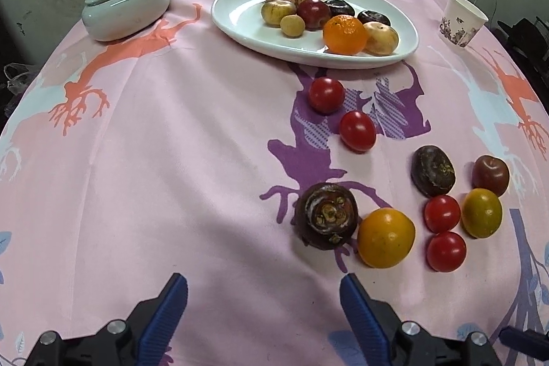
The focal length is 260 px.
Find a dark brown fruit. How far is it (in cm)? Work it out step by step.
Location: (325, 215)
Edges: (318, 248), (334, 183)
Span in the image = √((334 − 318)² + (248 − 183)²) = 67 px
Physical span ≈ 4.2 cm
Depth = focal length × physical span ÷ span in the image = 260 × 4.2 ÷ 67 = 16.3 cm
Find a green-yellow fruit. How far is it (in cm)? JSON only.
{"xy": [481, 212], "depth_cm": 14.3}
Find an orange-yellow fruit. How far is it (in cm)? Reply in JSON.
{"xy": [385, 238], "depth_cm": 13.8}
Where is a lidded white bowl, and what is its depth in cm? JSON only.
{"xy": [124, 11], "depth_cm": 22.7}
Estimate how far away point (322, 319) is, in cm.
15.0
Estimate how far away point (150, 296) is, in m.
0.155
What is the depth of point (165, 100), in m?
0.213
